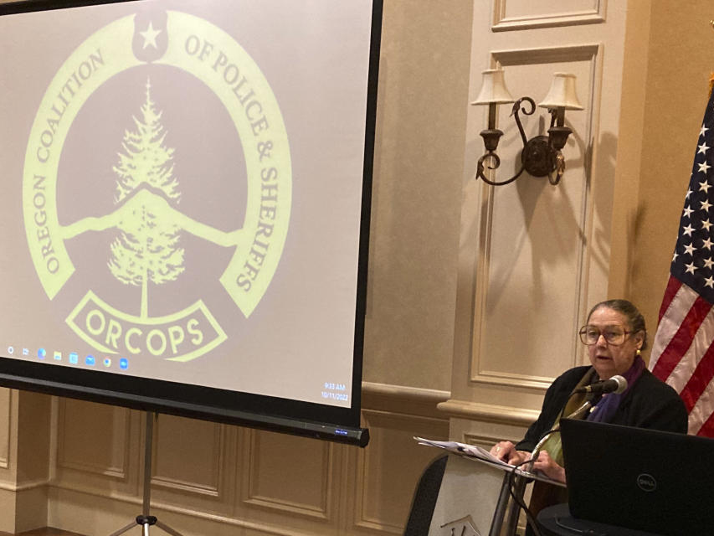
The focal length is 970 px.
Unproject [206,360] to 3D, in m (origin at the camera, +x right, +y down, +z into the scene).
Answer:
(-0.62, 0.38, 3.97)

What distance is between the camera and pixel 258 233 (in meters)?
3.87

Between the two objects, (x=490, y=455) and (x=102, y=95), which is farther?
(x=102, y=95)

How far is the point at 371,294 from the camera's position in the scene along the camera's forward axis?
4226 mm

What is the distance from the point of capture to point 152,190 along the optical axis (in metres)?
4.12

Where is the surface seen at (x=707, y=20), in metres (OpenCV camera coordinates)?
(1.31, -0.93, 3.61)

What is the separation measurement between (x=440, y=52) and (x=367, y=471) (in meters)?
1.82

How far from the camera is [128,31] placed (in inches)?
165

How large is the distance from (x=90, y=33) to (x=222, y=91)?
77 cm

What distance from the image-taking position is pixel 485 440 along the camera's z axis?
3700mm

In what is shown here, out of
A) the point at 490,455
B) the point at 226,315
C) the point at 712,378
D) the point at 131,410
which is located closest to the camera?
the point at 490,455

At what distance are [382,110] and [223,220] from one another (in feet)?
2.80

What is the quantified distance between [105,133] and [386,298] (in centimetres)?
143

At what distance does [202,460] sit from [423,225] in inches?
62.8

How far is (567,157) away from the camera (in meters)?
3.55

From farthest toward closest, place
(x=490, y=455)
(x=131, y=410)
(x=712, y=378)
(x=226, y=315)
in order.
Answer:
1. (x=131, y=410)
2. (x=226, y=315)
3. (x=712, y=378)
4. (x=490, y=455)

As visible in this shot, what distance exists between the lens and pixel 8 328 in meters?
4.51

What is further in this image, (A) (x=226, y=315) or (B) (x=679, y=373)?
(A) (x=226, y=315)

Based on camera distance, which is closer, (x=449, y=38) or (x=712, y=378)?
(x=712, y=378)

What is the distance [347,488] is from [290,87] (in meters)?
1.74

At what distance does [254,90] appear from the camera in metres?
3.88

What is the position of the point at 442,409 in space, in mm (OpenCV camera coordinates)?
(332, 548, 3760)

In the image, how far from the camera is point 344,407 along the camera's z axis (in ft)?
11.9
